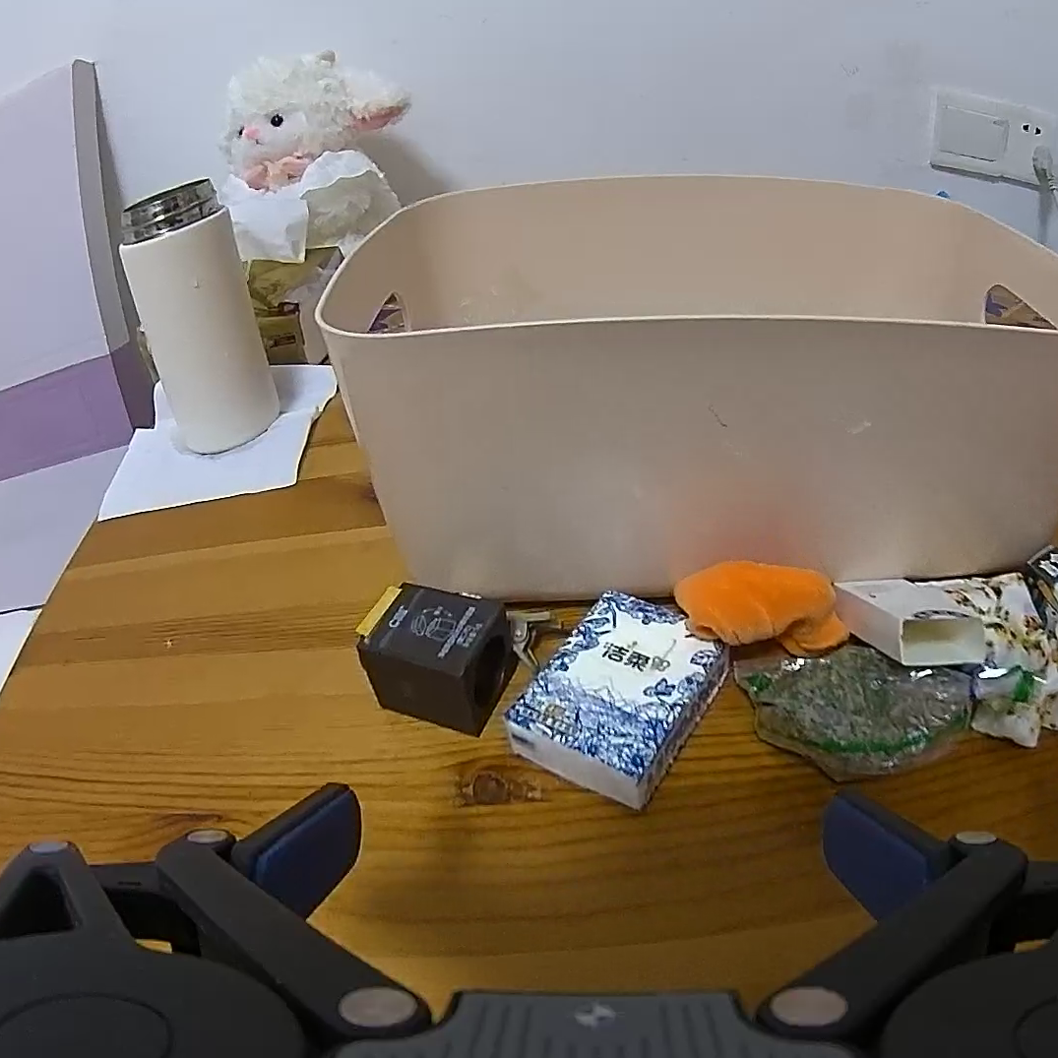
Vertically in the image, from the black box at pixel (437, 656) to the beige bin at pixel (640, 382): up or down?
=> up
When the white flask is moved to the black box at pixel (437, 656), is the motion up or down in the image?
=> down
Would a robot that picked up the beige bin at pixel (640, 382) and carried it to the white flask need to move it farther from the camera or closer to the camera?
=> farther
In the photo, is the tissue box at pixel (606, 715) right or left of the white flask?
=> right
